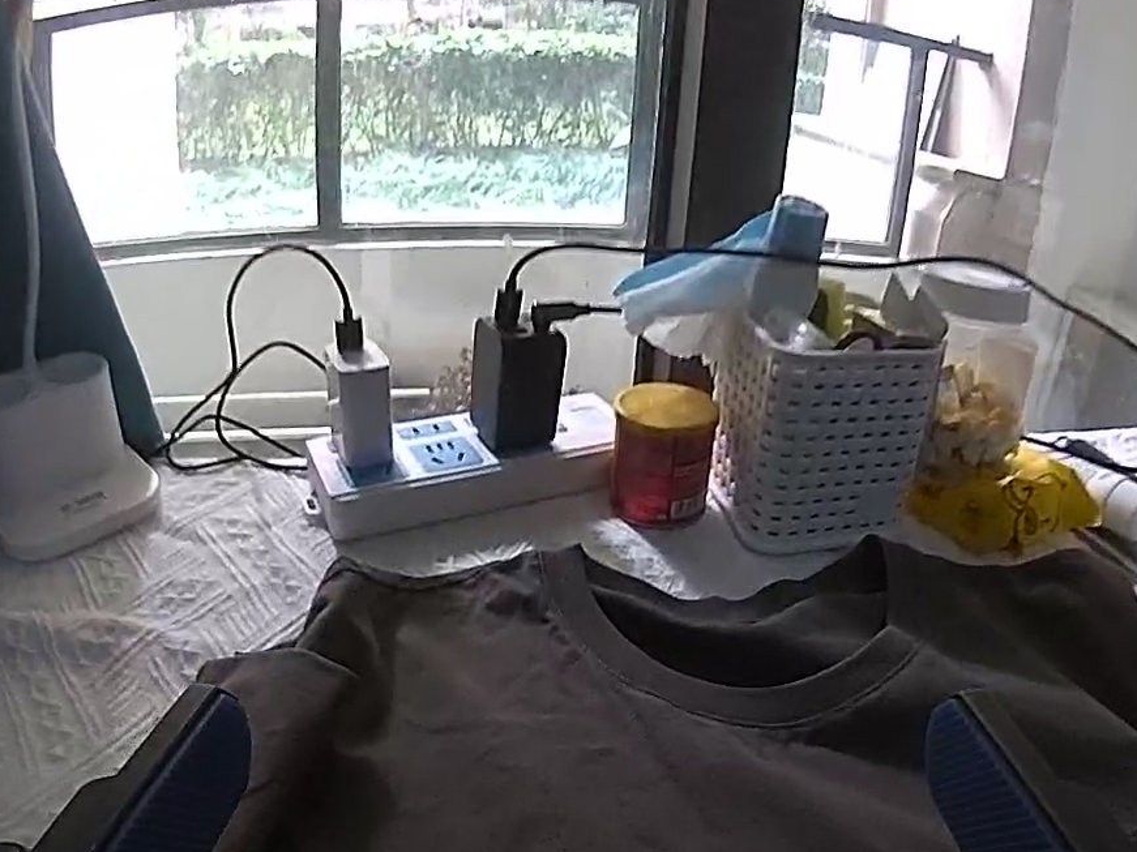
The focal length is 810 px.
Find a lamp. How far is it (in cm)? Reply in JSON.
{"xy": [63, 479], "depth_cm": 37.4}
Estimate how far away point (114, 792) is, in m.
0.077
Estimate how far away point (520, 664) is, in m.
0.324
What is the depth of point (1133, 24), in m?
1.541
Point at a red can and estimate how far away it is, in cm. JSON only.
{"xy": [665, 420], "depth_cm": 40.4}
